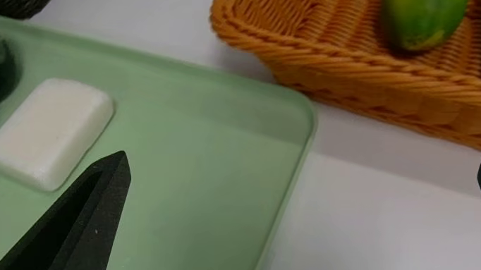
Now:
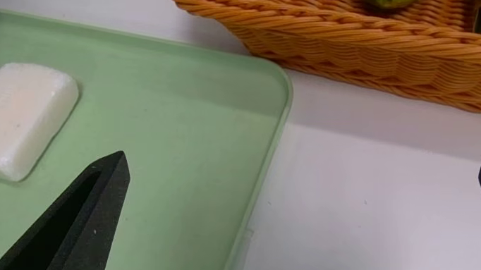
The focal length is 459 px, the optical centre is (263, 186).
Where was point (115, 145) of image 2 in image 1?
[146, 163]
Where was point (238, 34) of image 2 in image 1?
[271, 66]
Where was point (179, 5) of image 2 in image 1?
[220, 38]
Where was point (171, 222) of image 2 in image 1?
[197, 240]
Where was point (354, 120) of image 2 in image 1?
[375, 154]
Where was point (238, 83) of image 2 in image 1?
[266, 111]
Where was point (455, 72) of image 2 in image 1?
[474, 116]
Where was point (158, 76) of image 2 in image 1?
[189, 99]
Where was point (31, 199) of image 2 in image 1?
hidden
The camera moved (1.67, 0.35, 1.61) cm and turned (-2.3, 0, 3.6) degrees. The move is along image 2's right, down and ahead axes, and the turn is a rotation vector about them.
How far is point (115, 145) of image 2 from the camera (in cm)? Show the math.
Same point in image 1: (146, 163)
Lens distortion: small
With the camera's turn undone = (146, 163) rotated by (2.3, 0, -3.6) degrees = (144, 152)
Parallax in x = 144 − 115 = 29 px
Pixels from centre = 144 − 263 = -119 px
Depth = (focal length × move right − pixels from centre × move ahead) / parallax = (459 × 1.67 − (-119) × 1.61) / 29 = (766.53 − (-191.59)) / 29 = 958.12 / 29 = 33.0 cm
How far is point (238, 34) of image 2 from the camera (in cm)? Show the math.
Same point in image 1: (271, 66)
Lens distortion: small
With the camera's turn undone = (271, 66) rotated by (2.3, 0, -3.6) degrees = (263, 46)
Parallax in x = 263 − 238 = 25 px
Pixels from centre = 263 − 263 = 0 px
Depth = (focal length × move right − pixels from centre × move ahead) / parallax = (459 × 1.67 − 0 × 1.61) / 25 = (766.53 − 0) / 25 = 766.53 / 25 = 30.7 cm
